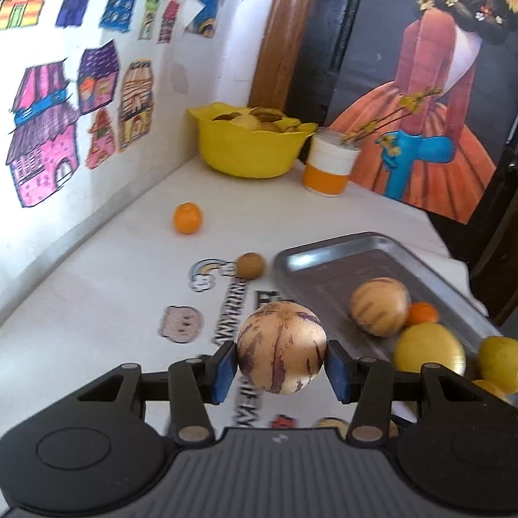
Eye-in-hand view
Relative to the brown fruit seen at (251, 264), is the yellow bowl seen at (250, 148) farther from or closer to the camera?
farther
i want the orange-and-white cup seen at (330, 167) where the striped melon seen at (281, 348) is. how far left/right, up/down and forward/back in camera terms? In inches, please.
left: 3.2, down: 8.1, back: 13.0
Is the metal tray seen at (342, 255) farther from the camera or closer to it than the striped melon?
farther
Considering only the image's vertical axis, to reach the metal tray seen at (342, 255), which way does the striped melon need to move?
up
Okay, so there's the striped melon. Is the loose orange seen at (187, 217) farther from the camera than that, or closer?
farther
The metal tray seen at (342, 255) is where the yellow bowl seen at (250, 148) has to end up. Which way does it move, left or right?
right
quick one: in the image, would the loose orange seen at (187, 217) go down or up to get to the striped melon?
down
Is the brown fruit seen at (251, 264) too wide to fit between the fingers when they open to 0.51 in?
Yep
